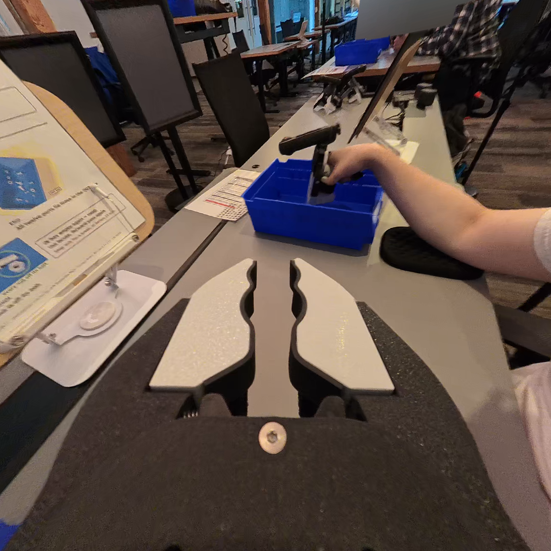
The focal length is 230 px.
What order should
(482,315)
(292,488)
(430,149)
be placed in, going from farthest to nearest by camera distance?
(430,149), (482,315), (292,488)

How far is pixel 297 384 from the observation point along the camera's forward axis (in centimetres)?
7.6

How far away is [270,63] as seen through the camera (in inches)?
162.24

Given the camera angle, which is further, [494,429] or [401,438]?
[494,429]

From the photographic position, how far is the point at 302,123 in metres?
1.25

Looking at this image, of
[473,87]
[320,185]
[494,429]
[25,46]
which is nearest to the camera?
[494,429]

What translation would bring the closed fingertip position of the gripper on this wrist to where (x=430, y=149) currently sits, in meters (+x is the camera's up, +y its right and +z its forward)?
(0.476, 0.596, 0.740)

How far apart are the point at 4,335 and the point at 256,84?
507.8cm

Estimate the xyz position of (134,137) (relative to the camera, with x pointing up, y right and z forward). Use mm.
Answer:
(2265, -2307, 3789)

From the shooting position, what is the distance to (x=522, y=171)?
1.97 meters

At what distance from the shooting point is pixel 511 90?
1376 millimetres

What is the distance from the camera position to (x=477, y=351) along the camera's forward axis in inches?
13.50

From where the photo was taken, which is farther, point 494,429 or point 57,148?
point 57,148

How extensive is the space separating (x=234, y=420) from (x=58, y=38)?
46.74 inches

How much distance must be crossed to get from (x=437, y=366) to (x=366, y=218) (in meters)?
0.27

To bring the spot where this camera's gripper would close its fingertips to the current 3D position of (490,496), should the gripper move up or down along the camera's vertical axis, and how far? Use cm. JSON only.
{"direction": "down", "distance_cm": 5.1}

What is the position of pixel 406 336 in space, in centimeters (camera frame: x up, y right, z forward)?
(-9.8, 20.9, 37.0)

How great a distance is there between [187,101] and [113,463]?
108.0 cm

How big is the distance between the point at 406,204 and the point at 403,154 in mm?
572

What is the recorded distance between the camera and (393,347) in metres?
0.07

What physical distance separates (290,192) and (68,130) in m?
0.49

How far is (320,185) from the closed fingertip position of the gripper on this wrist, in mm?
430

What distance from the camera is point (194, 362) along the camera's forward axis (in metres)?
0.07

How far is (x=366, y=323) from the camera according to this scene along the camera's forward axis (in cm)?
8.5

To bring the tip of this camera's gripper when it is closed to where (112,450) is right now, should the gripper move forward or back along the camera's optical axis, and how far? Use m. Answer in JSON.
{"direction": "back", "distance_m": 0.094}

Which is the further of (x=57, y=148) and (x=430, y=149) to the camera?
(x=430, y=149)

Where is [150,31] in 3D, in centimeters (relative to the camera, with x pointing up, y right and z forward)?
(72.9, -37.3, 69.1)
